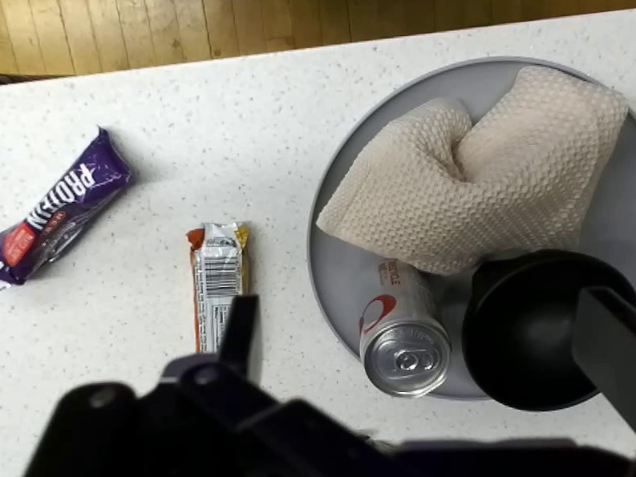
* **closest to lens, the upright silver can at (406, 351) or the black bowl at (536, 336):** the upright silver can
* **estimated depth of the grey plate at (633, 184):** 437 mm
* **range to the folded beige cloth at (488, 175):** 379 mm
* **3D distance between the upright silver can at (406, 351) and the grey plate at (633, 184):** 217 mm
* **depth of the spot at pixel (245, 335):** 132 mm
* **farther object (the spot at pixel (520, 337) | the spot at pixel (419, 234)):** the spot at pixel (520, 337)
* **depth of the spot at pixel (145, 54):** 1233 mm
